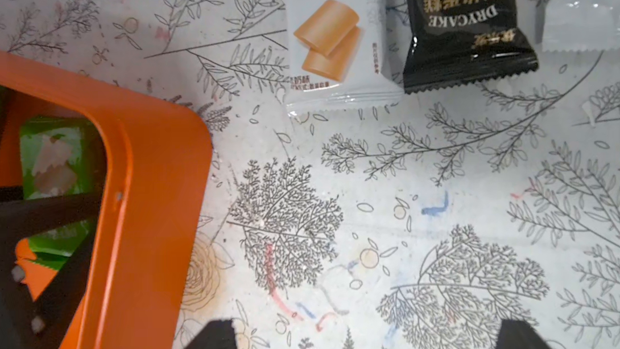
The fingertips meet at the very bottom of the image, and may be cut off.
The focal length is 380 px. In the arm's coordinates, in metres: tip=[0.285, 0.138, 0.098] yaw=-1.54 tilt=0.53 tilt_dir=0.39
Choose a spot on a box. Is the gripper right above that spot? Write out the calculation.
Box: at (155, 147)
Spot straight below the gripper: (404, 246)
Gap right in the image: about -0.101 m
Gap up in the image: about 0.042 m
Image right, in the arm's axes = (cos(yaw), sin(yaw)) = (cos(-1.54), sin(-1.54)) = (0.031, -1.000)
Image up, in the arm's axes = (-sin(yaw), cos(yaw)) = (1.000, 0.031)
Move = gap right * image right + gap up * image up = -0.101 * (0.031, -1.000) + 0.042 * (1.000, 0.031) = (0.039, 0.102) m
Goal = tip + move = (0.285, 0.138) + (0.039, 0.102) = (0.324, 0.240) m
Distance to move = sqrt(0.039^2 + 0.102^2) = 0.109 m
Lined up (within 0.02 m)? 0.109 >= 0.02, so no
